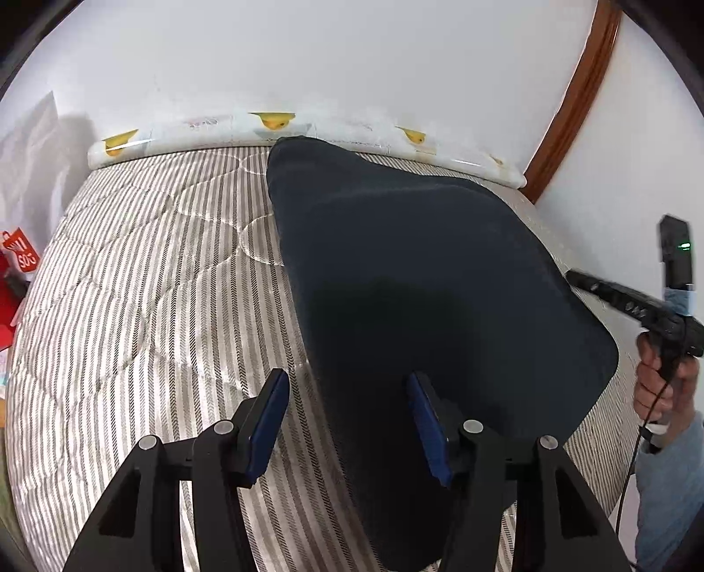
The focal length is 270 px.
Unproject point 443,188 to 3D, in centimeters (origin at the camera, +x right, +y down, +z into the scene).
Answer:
(10.1, -12.4, 25.6)

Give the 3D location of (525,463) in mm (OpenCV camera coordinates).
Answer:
(55, 49, 60)

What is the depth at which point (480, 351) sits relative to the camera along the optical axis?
160 millimetres

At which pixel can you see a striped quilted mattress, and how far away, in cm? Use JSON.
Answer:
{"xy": [131, 286], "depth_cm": 16.5}

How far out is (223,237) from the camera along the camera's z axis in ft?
0.700

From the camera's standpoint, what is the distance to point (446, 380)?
0.480ft

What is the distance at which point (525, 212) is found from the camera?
46.3 cm

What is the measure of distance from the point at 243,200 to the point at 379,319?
19.0cm

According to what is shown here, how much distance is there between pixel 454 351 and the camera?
157 mm

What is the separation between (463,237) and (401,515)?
20.7cm

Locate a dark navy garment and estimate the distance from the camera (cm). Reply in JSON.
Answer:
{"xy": [418, 286], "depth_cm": 17.6}

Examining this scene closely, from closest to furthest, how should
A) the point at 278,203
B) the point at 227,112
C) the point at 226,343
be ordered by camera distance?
the point at 226,343 → the point at 278,203 → the point at 227,112

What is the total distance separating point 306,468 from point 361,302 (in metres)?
0.105

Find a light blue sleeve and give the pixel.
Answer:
(669, 484)

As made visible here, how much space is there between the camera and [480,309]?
0.575 ft

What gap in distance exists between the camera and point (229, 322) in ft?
0.567

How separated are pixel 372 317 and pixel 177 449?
4.86 inches

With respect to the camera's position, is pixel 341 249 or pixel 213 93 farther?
pixel 213 93

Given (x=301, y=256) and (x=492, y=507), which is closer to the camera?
(x=492, y=507)

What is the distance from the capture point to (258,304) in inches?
7.34
